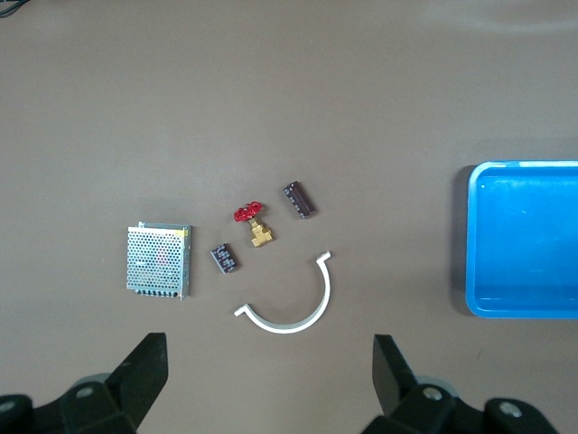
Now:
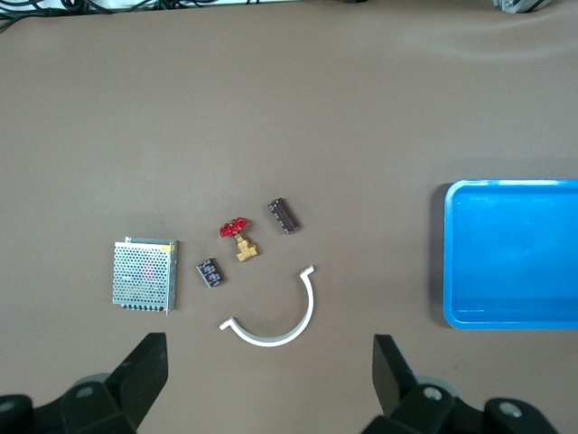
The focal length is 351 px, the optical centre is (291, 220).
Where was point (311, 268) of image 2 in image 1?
[327, 254]
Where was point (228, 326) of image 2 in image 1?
[243, 313]
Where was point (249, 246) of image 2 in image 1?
[264, 231]
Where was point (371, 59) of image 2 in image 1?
[391, 34]
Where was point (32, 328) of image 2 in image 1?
[49, 313]
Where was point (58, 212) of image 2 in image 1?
[71, 196]
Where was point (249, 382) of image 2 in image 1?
[264, 369]
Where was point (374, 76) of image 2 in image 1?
[394, 52]
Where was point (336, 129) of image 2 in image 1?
[354, 109]
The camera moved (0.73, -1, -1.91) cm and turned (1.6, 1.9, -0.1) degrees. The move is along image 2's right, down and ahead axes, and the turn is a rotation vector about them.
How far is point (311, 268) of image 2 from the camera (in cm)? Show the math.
In image 1: (327, 254)
Lens distortion: small
With the camera's turn undone = (327, 254) rotated by (-1.6, -1.9, 0.1) degrees = (315, 264)
Disparity in x = 315 - 311 = 4 px, too small to triangulate
Estimated depth ~ 62.6 cm
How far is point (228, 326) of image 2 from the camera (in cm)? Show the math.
In image 1: (243, 313)
Lens distortion: small
With the camera's turn undone = (243, 313) rotated by (-1.6, -1.9, 0.1) degrees = (230, 324)
Disparity in x = 230 - 228 = 2 px, too small to triangulate
Estimated depth ~ 64.8 cm
